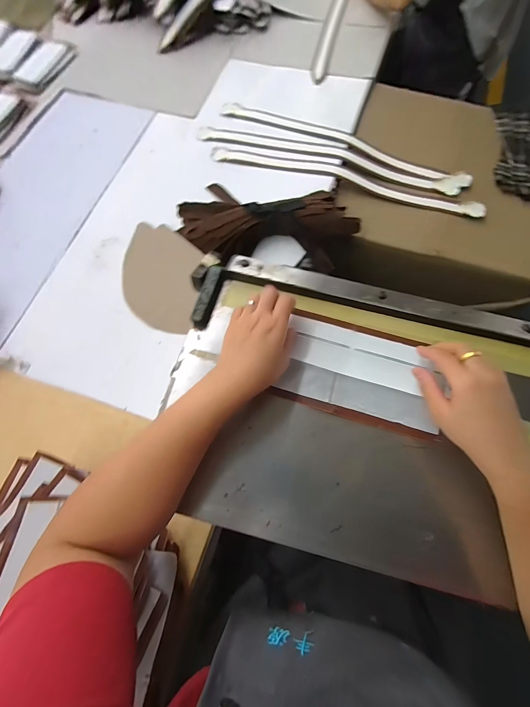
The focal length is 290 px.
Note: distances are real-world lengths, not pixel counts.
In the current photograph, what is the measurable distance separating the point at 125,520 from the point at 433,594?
442 millimetres

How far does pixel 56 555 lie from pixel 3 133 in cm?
90.0

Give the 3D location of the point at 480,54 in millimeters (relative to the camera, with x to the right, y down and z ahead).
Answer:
(604, -830, 842)

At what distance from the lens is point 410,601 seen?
369 mm

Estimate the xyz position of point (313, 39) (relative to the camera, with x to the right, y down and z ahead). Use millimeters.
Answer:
(130, -812, 805)

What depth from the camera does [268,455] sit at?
0.316m

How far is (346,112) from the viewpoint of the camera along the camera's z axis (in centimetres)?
69.6

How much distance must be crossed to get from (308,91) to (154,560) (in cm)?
98.7

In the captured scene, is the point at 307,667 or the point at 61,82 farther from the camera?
the point at 61,82

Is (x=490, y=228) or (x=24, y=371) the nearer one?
(x=24, y=371)

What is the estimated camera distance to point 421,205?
0.608 metres

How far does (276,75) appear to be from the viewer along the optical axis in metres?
0.748

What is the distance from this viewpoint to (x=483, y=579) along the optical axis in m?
0.275

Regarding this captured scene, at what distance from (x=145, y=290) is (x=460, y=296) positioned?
620mm

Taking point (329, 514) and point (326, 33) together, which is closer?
point (329, 514)

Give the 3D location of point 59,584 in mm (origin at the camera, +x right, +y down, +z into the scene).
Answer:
(-149, 169, 208)

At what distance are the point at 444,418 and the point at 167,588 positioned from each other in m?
0.384

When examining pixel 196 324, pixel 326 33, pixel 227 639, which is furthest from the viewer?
pixel 326 33

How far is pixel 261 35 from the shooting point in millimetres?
822

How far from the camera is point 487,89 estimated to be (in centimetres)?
181.2

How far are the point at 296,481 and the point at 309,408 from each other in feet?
0.264

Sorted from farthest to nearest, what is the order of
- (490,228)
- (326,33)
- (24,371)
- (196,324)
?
(326,33) → (490,228) → (24,371) → (196,324)

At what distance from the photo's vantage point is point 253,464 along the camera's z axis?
31.2 centimetres
